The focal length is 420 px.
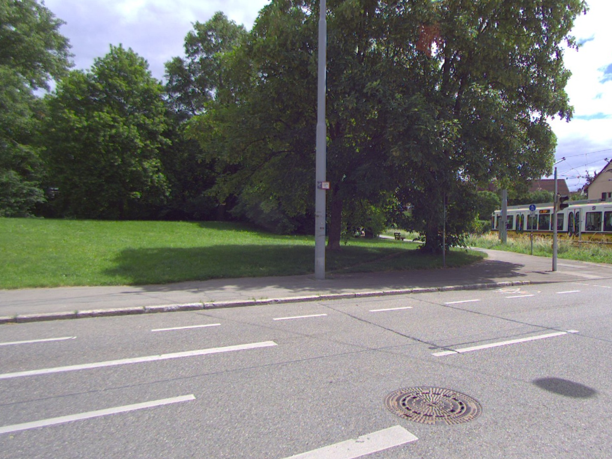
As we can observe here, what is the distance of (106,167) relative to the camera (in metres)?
34.3

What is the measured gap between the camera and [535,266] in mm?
15681

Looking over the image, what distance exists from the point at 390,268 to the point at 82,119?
29914 mm

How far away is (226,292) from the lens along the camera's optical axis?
9336mm

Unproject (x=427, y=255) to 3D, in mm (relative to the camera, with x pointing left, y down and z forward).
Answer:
(-5179, 1075, 17446)

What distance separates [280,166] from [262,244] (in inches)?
209

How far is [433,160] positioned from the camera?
13609 mm

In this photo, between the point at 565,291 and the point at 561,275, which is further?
the point at 561,275

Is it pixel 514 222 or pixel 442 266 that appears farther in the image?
pixel 514 222

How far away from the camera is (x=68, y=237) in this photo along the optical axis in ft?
66.5

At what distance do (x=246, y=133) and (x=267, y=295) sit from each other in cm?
786

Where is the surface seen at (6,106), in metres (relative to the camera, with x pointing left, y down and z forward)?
(24.23, -9.67, 37.22)

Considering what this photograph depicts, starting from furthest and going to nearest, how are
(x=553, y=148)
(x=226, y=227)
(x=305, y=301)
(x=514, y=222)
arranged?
(x=514, y=222)
(x=226, y=227)
(x=553, y=148)
(x=305, y=301)

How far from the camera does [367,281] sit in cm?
1135

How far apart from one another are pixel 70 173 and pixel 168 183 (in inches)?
278

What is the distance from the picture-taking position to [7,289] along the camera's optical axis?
372 inches

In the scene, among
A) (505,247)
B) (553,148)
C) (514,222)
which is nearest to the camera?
(553,148)

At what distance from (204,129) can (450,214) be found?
37.2 ft

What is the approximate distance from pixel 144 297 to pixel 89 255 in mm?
7515

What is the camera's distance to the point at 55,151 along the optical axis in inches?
1380

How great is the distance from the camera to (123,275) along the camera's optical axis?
37.6 ft

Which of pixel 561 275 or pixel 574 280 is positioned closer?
pixel 574 280

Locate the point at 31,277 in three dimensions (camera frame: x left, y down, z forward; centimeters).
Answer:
(637, 109, 1058)
